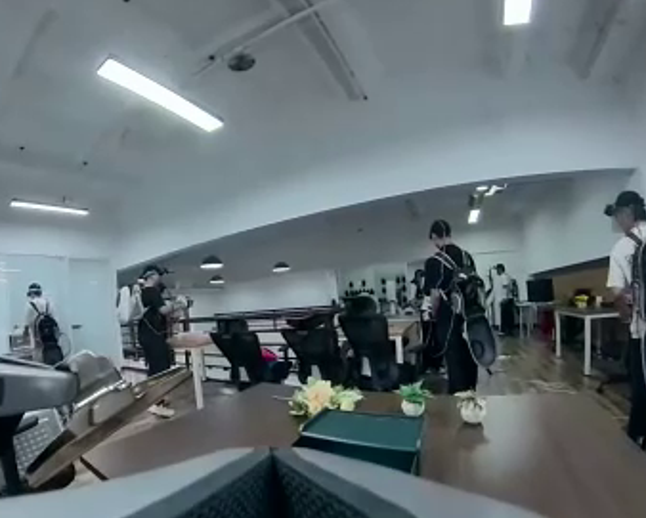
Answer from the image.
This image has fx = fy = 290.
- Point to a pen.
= no pen in this image
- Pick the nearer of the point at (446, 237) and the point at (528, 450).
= point at (528, 450)
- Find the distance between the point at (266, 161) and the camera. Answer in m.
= 3.68
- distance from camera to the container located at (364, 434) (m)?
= 0.50
